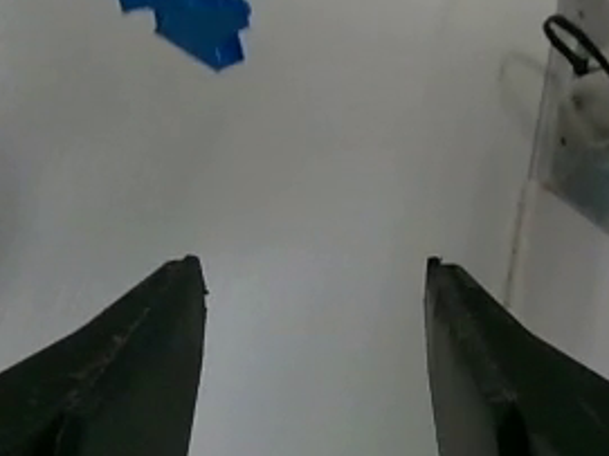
how far away is point (88, 317) from the camera in this shot

37.1 centimeters

how far away is point (461, 75) from the camera in this shot

55.3 centimeters

how far away is point (394, 178) from the camera in this shot

49.4 centimeters

how far away is point (275, 306) from the camera in this shot

42.6 centimeters

how far away is point (551, 272) from the camera in this shot

55.0 centimeters

how far away is point (176, 239) from the camera in this shot

40.4 centimeters

Estimate the distance from the camera to point (277, 391).

41.5 centimeters

In the actual world, point (551, 272) is how far from point (275, 306)?

21.0 centimeters

